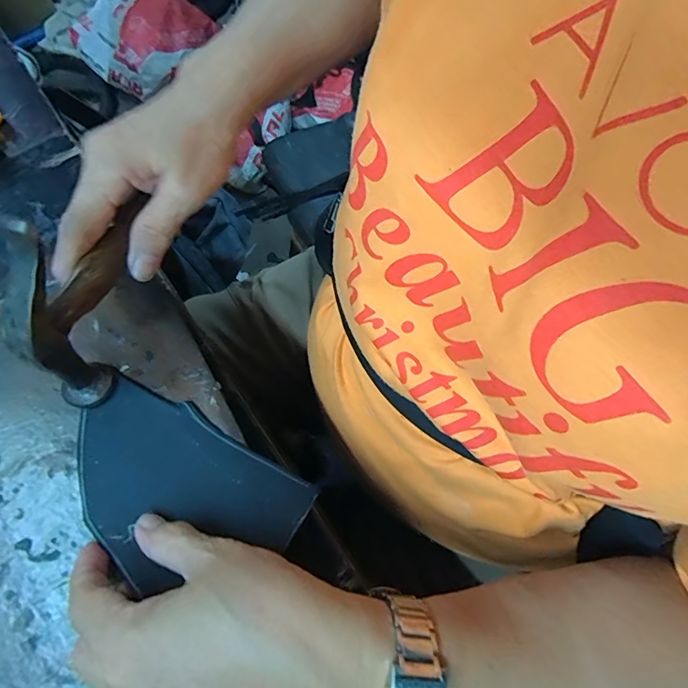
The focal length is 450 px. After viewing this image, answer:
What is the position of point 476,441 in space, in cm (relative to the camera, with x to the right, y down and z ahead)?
(6.6, 4.8, 22.1)

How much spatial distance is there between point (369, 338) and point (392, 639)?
0.135 metres

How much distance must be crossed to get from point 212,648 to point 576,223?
0.636 feet

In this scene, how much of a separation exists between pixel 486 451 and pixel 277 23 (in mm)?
281

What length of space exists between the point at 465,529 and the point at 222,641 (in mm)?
179

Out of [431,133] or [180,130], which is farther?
[180,130]

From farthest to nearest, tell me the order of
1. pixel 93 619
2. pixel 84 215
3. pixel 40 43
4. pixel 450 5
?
pixel 40 43 → pixel 84 215 → pixel 93 619 → pixel 450 5

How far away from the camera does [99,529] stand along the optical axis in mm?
240

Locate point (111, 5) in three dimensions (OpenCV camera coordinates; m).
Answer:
(-0.681, -0.988, 1.303)

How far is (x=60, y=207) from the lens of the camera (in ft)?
1.153

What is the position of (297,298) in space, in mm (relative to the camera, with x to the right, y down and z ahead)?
(-44, -44, 428)

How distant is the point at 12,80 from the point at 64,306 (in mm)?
316

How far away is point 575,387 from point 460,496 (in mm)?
152

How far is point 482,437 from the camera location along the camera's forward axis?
220 millimetres

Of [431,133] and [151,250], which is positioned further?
[151,250]

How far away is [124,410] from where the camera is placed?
267 millimetres

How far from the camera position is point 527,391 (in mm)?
170

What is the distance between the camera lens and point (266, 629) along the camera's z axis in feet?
0.550

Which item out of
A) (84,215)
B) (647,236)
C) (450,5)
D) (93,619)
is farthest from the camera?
(84,215)

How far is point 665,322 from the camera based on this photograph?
0.440 ft

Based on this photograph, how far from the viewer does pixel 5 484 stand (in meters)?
0.254

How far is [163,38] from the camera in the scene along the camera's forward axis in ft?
4.123

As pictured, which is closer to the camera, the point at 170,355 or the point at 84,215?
the point at 84,215
